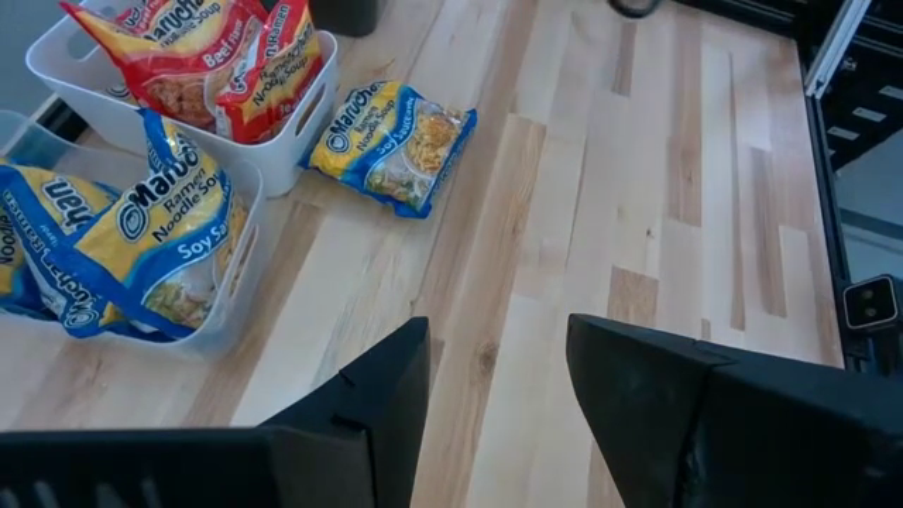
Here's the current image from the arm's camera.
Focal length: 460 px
In the left-right direction, the blue-trimmed crinkly plastic noodle packet at (392, 140) is displaced from the claw by 6.8 cm to the left.
The axial distance from the jaws to the blue-trimmed crinkly plastic noodle packet at (392, 140) is 32.5 cm.
For the fingers to line up with the white bin at (74, 76), the hand should shift 32.2 cm to the left.
The white bin at (74, 76) has a depth from the camera of 36.7 cm.
For pointing at the blue-trimmed crinkly plastic noodle packet at (392, 140), the required shift in the wrist image is up.
For the arm to point straight at the white bin at (74, 76), its up/down shift in the gripper's own frame is 6.9 cm up.
